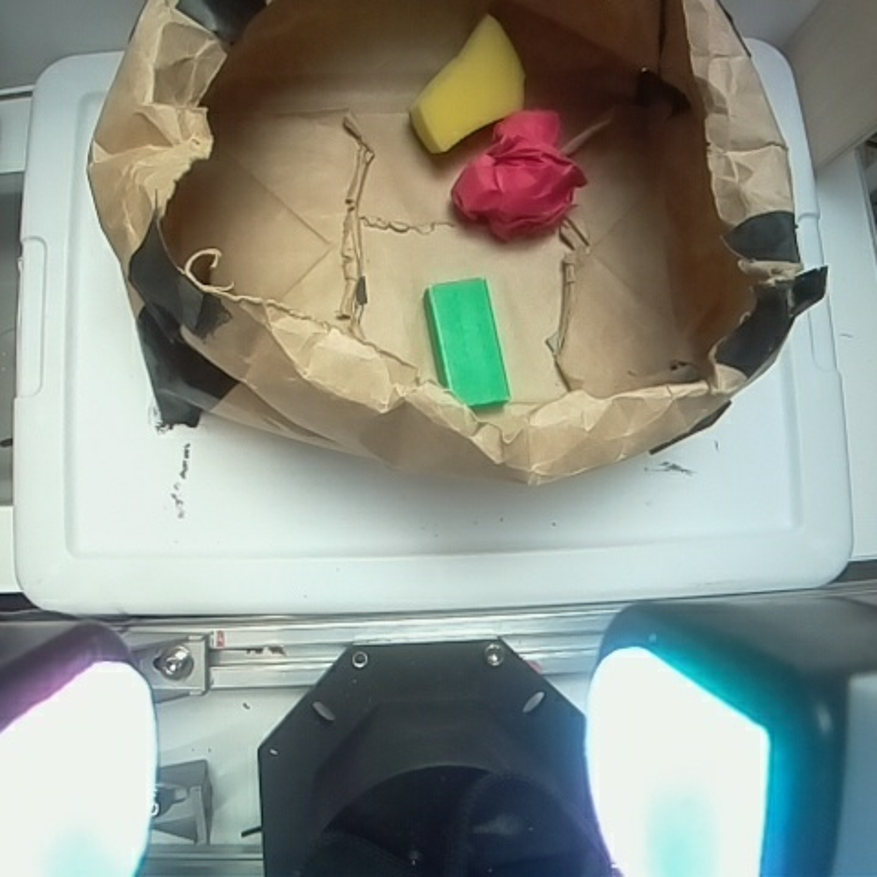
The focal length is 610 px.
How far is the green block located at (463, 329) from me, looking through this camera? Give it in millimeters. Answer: 285 mm.
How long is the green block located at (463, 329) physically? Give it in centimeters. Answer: 6.1 cm.
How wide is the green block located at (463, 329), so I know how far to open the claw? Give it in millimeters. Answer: 31 mm.
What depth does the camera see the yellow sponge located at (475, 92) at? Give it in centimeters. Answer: 28.0 cm.
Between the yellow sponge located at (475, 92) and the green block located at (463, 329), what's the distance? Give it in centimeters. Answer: 11.4 cm.
